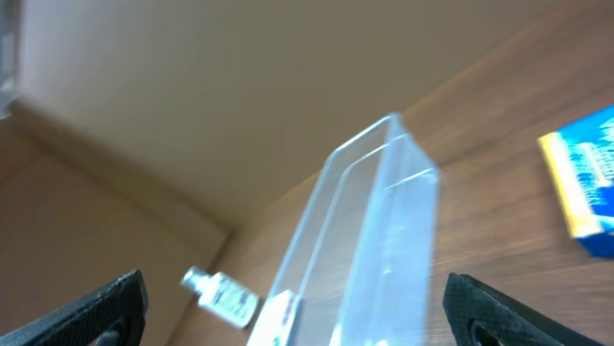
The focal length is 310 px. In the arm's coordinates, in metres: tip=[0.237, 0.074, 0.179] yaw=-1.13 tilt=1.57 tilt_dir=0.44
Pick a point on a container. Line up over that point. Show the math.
Container: at (357, 279)
Where the gripper would land: below the image
Gap right in the image ≈ -0.047 m
Gap up in the image ≈ 0.109 m
Image right, in the arm's axes = (cos(yaw), sin(yaw)) = (cos(-1.13), sin(-1.13)) = (0.427, -0.904)
Image up, in the arm's axes = (-sin(yaw), cos(yaw)) = (0.904, 0.427)
Move = gap right * image right + gap up * image up = -0.047 * (0.427, -0.904) + 0.109 * (0.904, 0.427) = (0.078, 0.089) m
Goal = tip + move = (0.237, 0.074) + (0.078, 0.089) = (0.315, 0.163) m
Length of the move = sqrt(0.078^2 + 0.089^2) = 0.118 m
Lined up already (within 0.02 m)? 0.118 >= 0.02, so no
